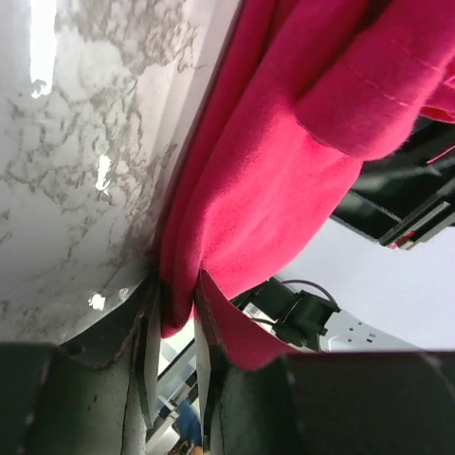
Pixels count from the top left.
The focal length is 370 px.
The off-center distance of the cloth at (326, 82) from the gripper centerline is 38 millimeters to the right.
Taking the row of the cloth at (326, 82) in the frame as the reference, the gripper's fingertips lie below it.
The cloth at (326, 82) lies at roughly 90 millimeters from the camera.
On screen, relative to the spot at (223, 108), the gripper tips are lower.
